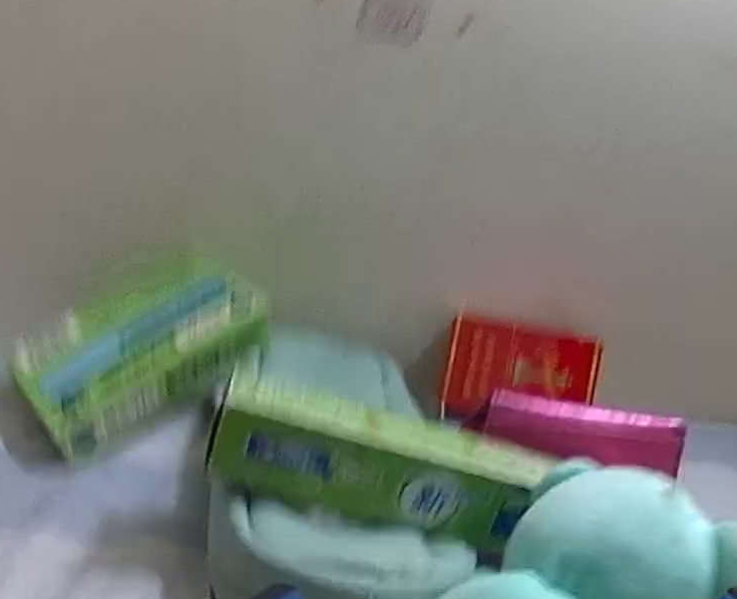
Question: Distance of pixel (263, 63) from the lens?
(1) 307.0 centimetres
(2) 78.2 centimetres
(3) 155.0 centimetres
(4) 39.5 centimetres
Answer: (4) 39.5 centimetres

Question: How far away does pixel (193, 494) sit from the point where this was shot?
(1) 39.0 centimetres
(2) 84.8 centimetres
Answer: (1) 39.0 centimetres

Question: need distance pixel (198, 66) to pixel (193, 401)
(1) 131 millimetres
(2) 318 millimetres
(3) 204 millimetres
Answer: (3) 204 millimetres

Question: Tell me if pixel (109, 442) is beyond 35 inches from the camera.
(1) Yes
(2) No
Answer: (2) No

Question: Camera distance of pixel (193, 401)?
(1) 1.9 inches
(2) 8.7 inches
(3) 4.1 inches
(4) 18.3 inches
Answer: (4) 18.3 inches

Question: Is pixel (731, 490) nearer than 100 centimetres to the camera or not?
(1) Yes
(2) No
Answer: (1) Yes

